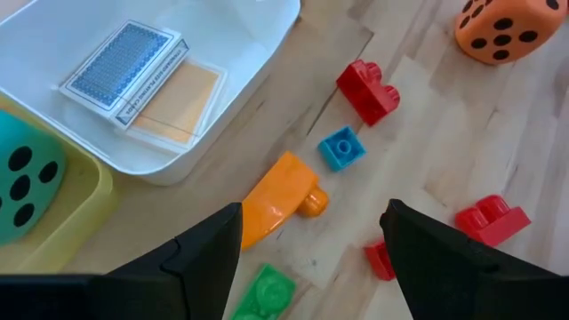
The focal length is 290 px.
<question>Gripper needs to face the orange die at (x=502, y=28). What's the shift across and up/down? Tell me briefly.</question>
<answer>The offset is 0.235 m right and 0.088 m up.</answer>
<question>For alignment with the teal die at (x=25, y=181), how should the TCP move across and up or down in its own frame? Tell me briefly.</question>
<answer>You'd move 0.184 m left and 0.021 m down.</answer>
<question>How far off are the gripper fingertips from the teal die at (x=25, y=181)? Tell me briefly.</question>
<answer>My estimate: 0.200 m.</answer>
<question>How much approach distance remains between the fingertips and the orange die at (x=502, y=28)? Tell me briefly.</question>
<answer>0.261 m.</answer>
